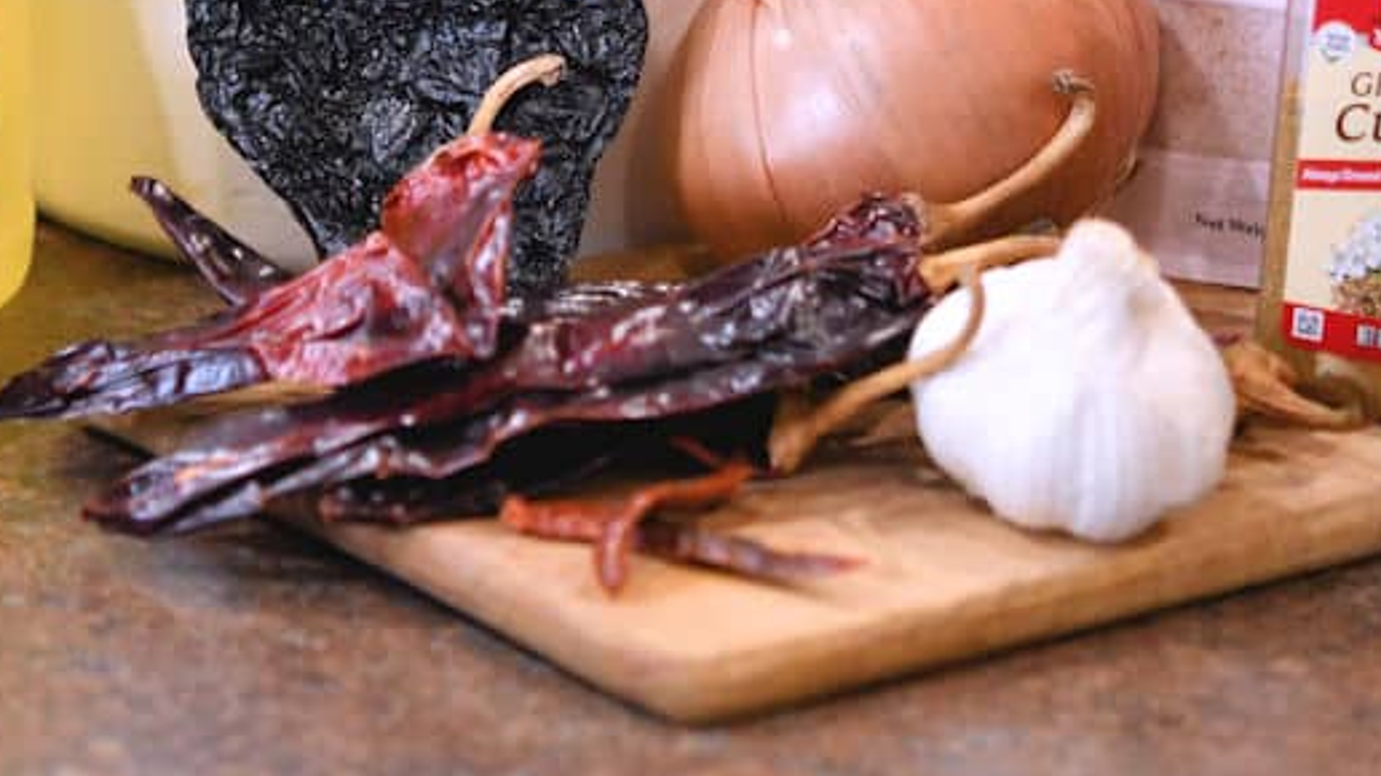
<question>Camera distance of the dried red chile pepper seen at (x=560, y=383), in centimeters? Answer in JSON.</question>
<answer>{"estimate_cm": 100.0}</answer>
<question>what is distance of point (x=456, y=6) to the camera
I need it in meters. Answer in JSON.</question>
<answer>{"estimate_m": 1.091}</answer>
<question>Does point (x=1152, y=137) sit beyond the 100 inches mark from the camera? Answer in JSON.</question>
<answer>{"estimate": false}</answer>
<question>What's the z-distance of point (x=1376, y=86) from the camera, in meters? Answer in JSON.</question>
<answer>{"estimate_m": 1.022}</answer>
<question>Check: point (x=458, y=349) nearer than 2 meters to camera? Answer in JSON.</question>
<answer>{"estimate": true}</answer>
